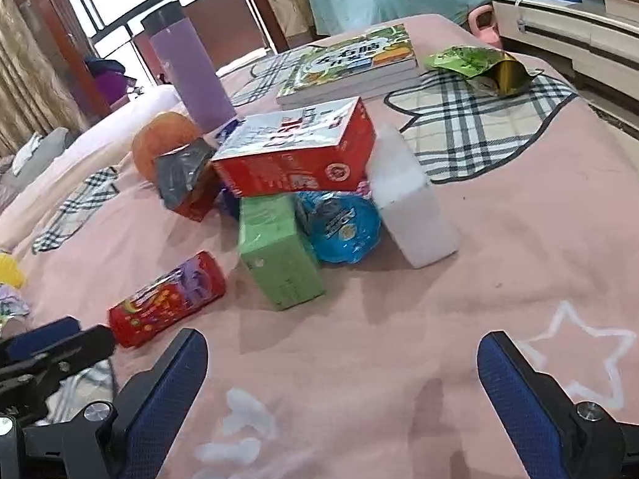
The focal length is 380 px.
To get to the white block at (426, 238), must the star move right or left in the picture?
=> left
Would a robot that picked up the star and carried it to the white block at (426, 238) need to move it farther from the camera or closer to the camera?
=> farther
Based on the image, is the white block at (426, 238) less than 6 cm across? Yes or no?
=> yes
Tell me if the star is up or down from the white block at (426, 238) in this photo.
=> down
